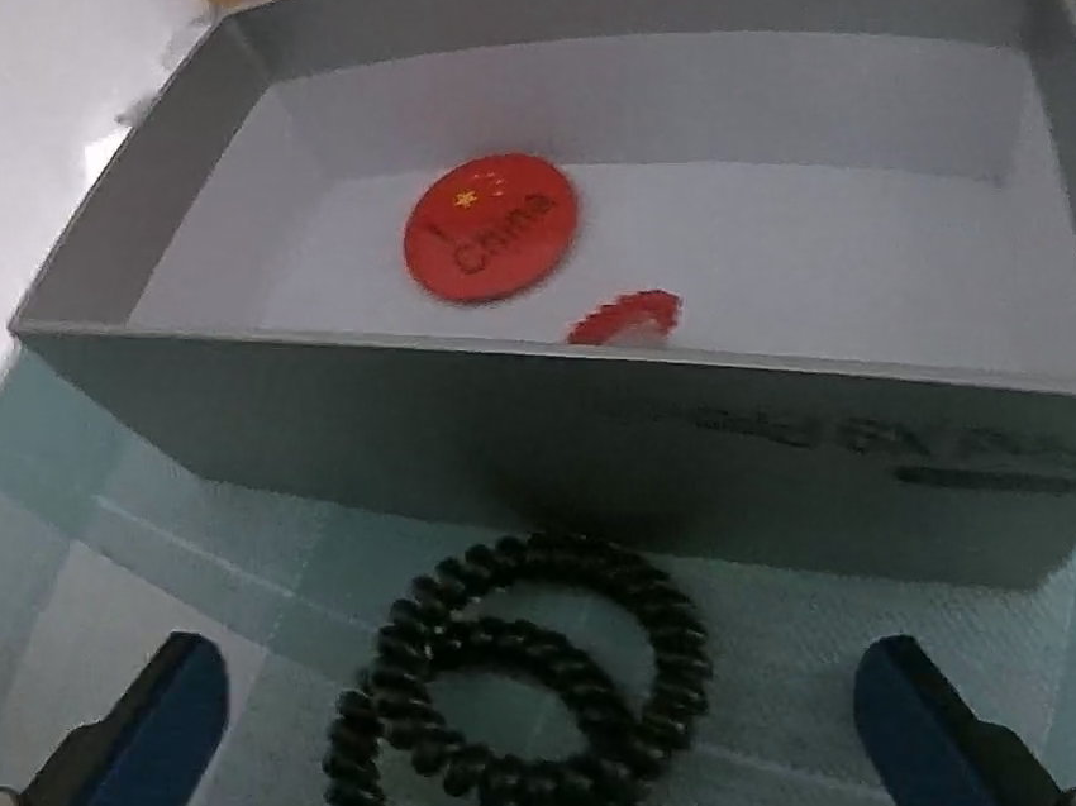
Operator: Is a gripper opening of 0.7 inches too small to fit around the round red badge seen at (x=494, y=247)?
Robot: Yes
Operator: Quick one: is the grey open box seen at (x=652, y=425) farther from the lens than the round red badge seen at (x=494, y=247), or closer?
Robot: Closer
Operator: To bring the round red badge seen at (x=494, y=247) over to the grey open box seen at (x=652, y=425), does the robot need to move it down or up in the image?
Robot: Down
